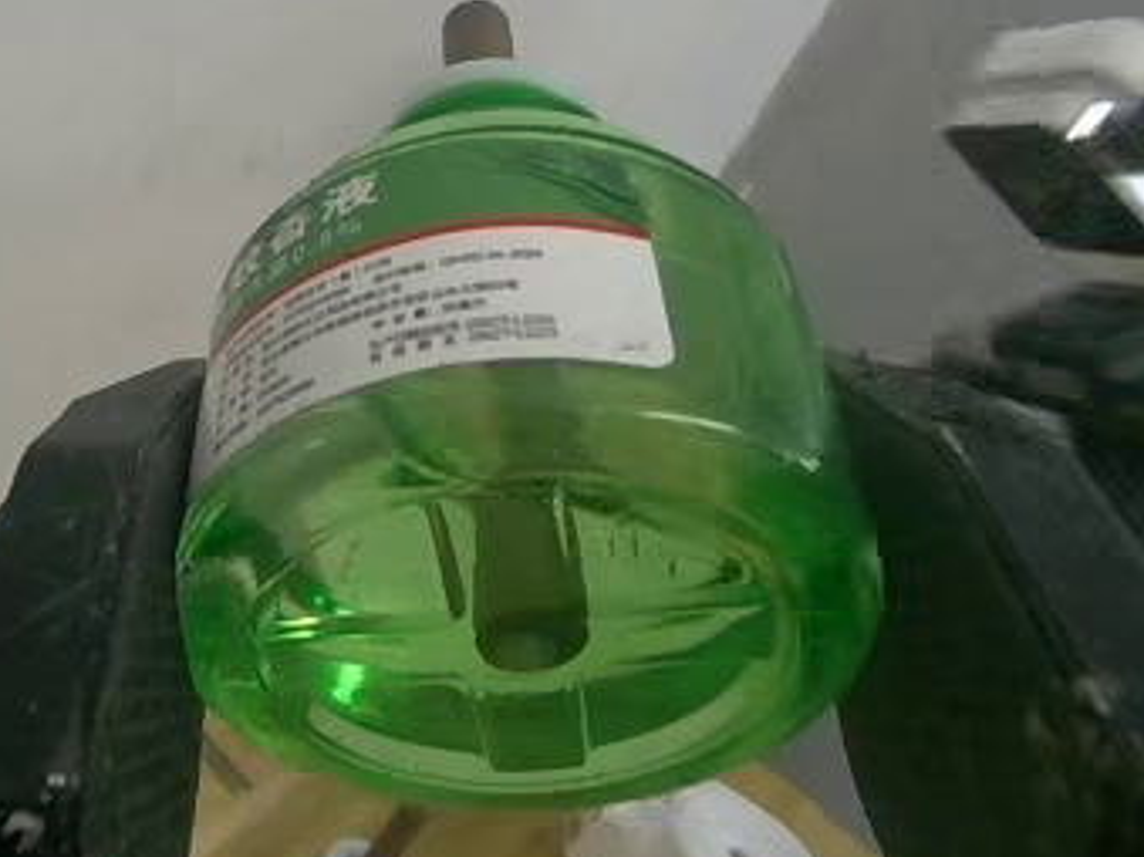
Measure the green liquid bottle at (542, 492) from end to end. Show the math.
Actual size ≈ 4.7 cm
Endpoints: (492, 804), (602, 121)
Size in pixels = √((602 − 492)² + (804 − 121)²) = 692 px
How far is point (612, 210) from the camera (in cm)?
8.1
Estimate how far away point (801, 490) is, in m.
0.07
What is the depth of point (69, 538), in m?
0.07
